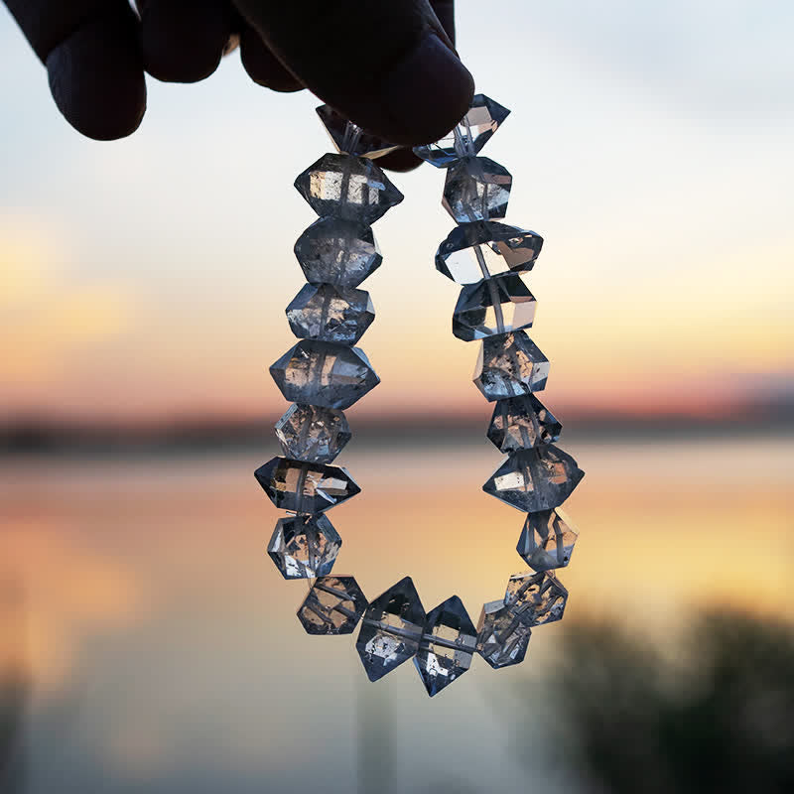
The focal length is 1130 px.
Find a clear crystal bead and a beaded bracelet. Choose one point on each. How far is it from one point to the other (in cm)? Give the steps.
Clear crystal bead: at (347, 189), depth ≈ 18.1 cm
Beaded bracelet: at (349, 377), depth ≈ 17.8 cm
Difference across the image ≈ 3.0 cm
Depth difference = 18.1 − 17.8 = 0.3 cm
Straight-line distance = √(difference across the image² + depth difference²) = √(3.0² + 0.3²) = 3.0 cm
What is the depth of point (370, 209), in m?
0.182
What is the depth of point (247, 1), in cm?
17.0
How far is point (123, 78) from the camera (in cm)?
21.5
